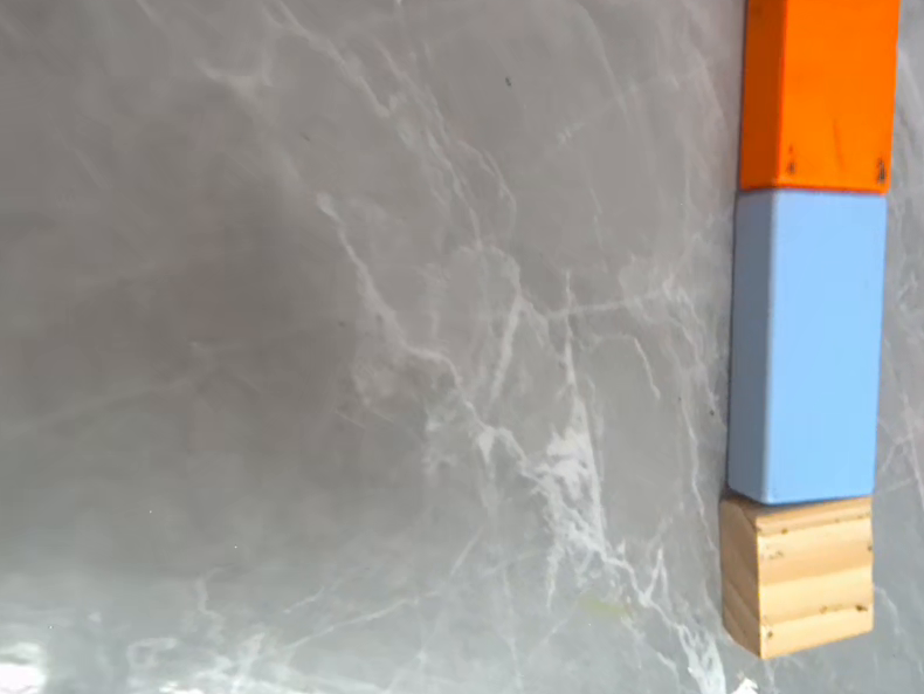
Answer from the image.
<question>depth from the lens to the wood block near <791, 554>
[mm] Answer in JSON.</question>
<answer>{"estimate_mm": 165}</answer>
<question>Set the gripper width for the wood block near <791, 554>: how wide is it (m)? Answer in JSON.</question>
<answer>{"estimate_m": 0.033}</answer>
